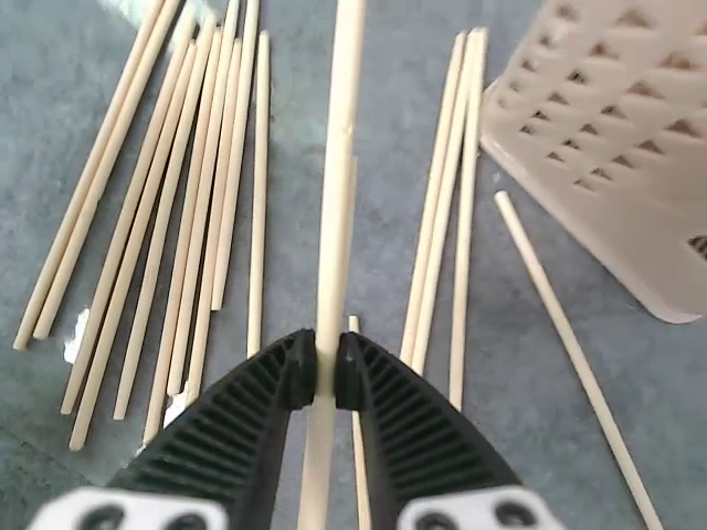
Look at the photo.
how far apart the point at (657, 356) and the basket at (619, 123)
~12.5 cm

distance camera the point at (679, 129)
~13.9 cm

In this picture, how far from the camera is the basket at (619, 123)?
~15.7 cm

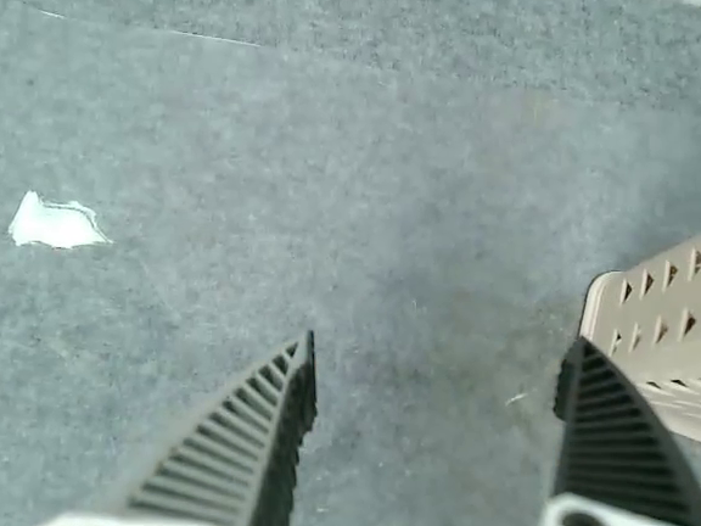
how far apart the white scrap at (54, 222) and the point at (446, 302)
~20.1 cm

distance camera the point at (446, 302)
~28.7 cm

In this picture, how far from the camera is the white scrap at (54, 222)?
~27.4 cm

